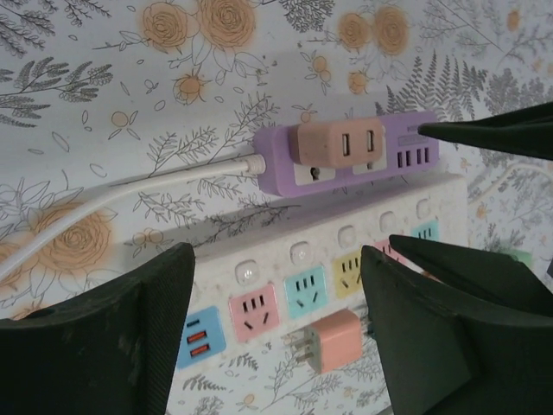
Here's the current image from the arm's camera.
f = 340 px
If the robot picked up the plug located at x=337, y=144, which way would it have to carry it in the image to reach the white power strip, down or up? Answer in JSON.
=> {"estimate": "down"}
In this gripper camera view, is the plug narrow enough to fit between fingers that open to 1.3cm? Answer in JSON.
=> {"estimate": false}
